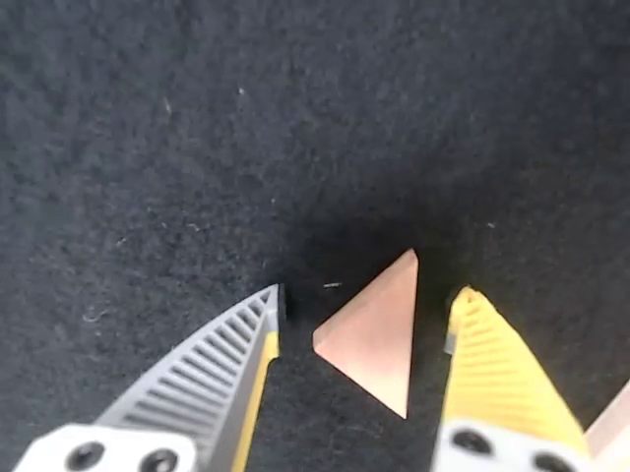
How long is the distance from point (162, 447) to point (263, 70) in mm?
75

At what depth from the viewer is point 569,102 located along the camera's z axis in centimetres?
10.0

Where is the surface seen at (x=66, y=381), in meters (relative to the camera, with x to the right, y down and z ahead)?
(-0.073, 0.046, 0.138)

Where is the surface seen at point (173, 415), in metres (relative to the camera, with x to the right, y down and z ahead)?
(-0.024, 0.034, 0.082)

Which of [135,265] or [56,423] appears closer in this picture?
[135,265]

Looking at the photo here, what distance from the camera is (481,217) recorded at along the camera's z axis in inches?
4.43

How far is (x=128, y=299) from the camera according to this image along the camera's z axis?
0.407 feet

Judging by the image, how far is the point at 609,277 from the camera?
0.390ft

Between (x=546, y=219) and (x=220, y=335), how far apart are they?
0.278 ft

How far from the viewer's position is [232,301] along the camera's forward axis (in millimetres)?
124

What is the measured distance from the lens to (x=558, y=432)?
7.9cm

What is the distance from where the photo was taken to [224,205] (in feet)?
0.36

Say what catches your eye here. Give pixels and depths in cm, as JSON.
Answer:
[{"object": "small triangle", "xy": [373, 334], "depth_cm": 12.3}]

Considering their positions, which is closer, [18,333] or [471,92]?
[471,92]

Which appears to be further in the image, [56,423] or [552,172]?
[56,423]

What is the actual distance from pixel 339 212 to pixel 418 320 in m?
0.04

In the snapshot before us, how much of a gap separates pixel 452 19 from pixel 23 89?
9.4 cm

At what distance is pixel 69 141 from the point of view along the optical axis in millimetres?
104
